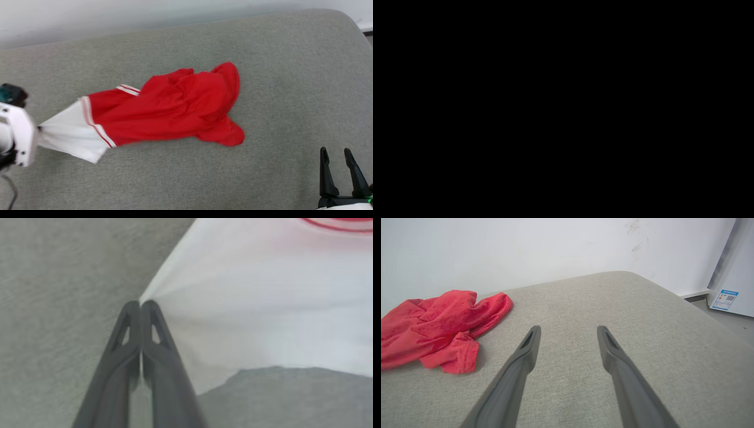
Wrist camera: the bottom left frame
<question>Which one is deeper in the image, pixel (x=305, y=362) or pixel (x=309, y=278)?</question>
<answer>pixel (x=305, y=362)</answer>
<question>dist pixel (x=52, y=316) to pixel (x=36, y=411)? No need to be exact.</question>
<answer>6 cm</answer>
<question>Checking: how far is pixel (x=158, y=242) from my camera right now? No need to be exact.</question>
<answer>15 cm</answer>
